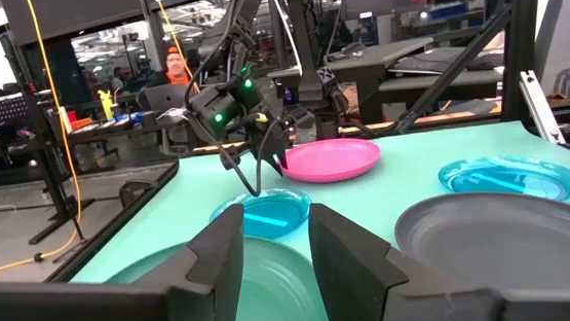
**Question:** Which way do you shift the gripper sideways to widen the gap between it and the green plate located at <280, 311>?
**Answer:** Left.

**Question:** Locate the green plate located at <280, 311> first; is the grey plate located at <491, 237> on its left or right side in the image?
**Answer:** Right.

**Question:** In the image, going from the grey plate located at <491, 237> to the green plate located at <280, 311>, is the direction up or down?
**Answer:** Down.

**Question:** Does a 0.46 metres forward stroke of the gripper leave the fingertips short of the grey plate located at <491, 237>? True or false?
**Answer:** False.

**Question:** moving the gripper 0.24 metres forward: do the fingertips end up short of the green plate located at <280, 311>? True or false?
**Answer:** False.

